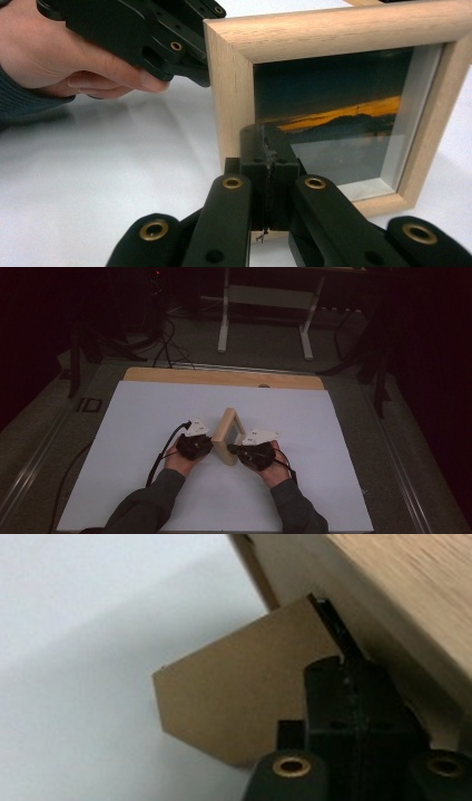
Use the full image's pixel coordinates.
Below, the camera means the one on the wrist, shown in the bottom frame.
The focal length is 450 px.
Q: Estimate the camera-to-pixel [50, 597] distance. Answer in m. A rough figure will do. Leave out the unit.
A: 0.22
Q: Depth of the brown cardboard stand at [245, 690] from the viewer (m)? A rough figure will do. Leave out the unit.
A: 0.13
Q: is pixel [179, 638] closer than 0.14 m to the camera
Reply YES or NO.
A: NO
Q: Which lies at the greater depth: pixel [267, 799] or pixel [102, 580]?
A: pixel [102, 580]
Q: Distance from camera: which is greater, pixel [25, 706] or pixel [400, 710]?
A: pixel [25, 706]
